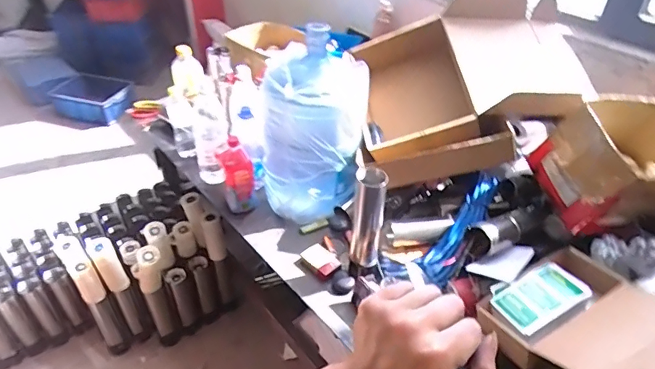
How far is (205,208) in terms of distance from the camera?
1540mm

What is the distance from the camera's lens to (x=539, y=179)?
114.0cm

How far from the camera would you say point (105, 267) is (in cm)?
139.8

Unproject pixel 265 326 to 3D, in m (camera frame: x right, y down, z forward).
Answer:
(-0.226, 0.516, 1.716)

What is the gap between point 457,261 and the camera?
1056 millimetres

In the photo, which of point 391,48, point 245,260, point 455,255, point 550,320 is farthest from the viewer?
point 245,260

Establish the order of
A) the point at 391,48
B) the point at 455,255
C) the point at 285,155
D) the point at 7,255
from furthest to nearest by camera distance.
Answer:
1. the point at 7,255
2. the point at 391,48
3. the point at 285,155
4. the point at 455,255

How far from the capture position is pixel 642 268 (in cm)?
90.4

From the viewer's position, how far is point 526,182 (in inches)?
44.33

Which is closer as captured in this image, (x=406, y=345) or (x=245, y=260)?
(x=406, y=345)

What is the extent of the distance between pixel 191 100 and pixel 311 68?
1.514 ft

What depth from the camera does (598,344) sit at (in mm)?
809

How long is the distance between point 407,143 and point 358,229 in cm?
24.6

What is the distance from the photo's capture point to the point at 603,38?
1500 mm

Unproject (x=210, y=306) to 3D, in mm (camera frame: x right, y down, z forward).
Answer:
(-414, 432, 1670)

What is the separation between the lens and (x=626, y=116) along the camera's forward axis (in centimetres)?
128.8

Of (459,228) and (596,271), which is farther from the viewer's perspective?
(459,228)

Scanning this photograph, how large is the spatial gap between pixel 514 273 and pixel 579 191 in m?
0.241

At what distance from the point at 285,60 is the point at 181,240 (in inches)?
28.19

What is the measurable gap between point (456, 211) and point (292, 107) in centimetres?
48.7

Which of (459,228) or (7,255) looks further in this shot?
(7,255)

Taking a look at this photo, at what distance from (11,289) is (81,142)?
49.63 inches

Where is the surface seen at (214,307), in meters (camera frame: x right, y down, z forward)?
(-0.401, 0.438, 1.678)
